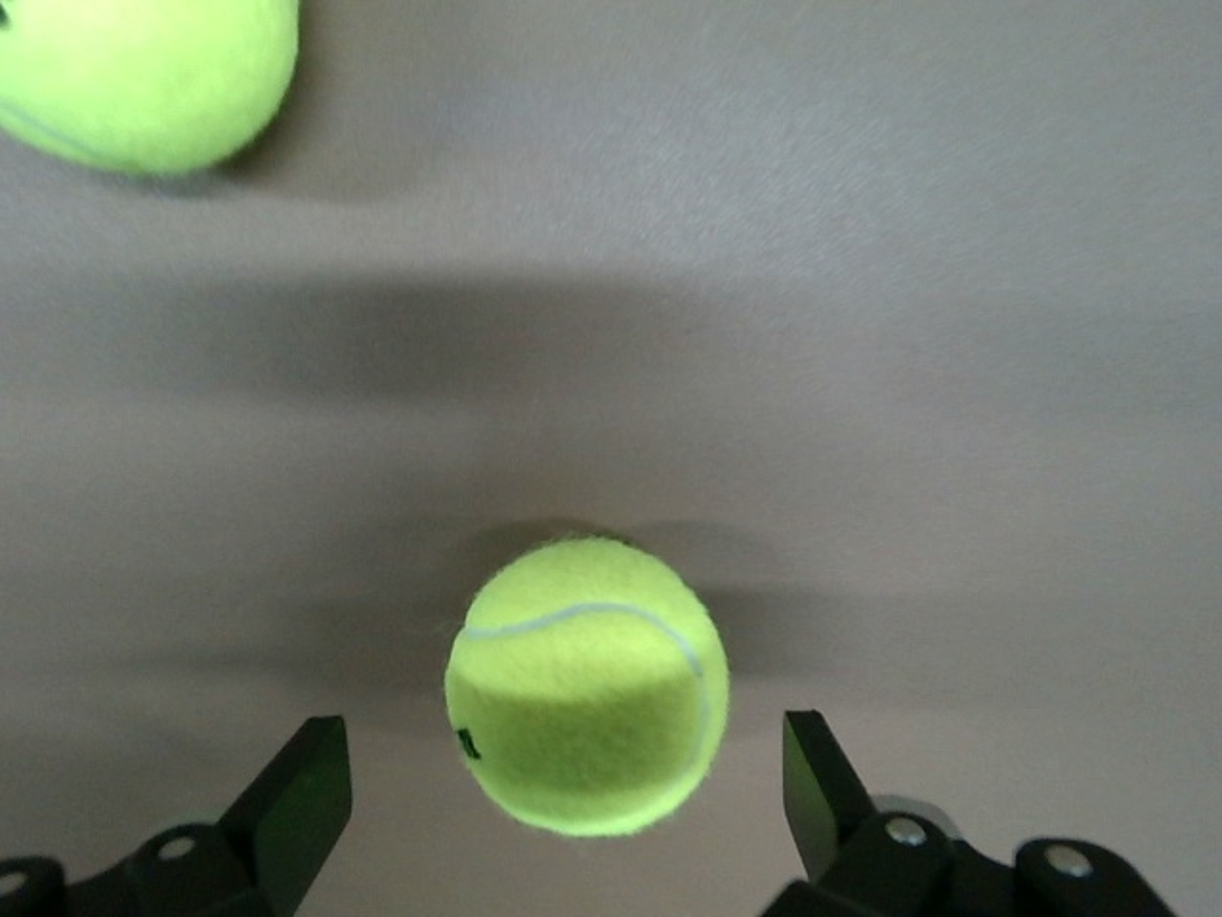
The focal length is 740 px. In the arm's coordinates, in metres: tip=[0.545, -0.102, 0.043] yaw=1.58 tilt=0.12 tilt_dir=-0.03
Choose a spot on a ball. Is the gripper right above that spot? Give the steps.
Ball: at (590, 686)
Spot straight below the gripper: (566, 730)
Offset right in the picture ~ 0.005 m
Offset up in the picture ~ 0.016 m
Picture right, in the arm's axes = (cos(yaw), sin(yaw)) = (cos(1.58), sin(1.58)) = (-0.009, 1.000)
Picture up, in the arm's axes = (-sin(yaw), cos(yaw)) = (-1.000, -0.009)
Move = offset right * picture right + offset up * picture up = 0.005 * (-0.009, 1.000) + 0.016 * (-1.000, -0.009) = (-0.016, 0.005) m
New position = tip + move = (0.545, -0.102) + (-0.016, 0.005) = (0.529, -0.097) m
Length of the move = sqrt((-0.016)**2 + 0.005**2) = 0.017 m
Lined up (within 0.02 m)? 0.017 < 0.02, so yes
